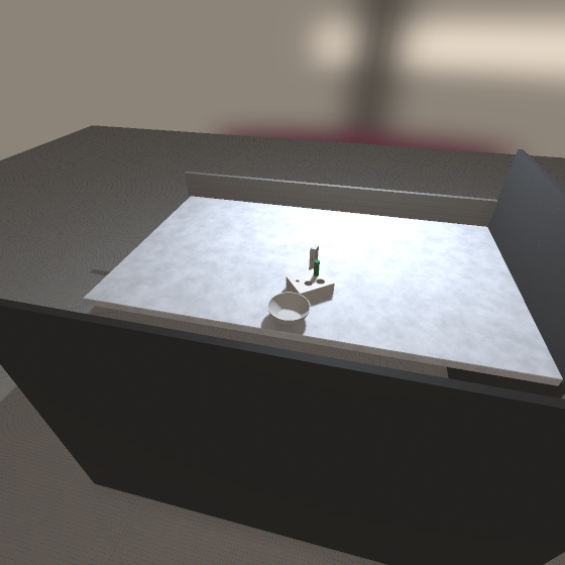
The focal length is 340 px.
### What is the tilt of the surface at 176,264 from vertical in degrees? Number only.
90

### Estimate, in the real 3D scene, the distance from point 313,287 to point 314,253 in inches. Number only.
5.6

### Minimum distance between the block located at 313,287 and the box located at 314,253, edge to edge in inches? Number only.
0.8

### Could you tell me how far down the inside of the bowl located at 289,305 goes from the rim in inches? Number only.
1.8

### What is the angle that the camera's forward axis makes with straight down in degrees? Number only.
52

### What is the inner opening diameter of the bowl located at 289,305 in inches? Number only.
5.1

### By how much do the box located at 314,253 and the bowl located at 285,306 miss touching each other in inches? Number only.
7.1

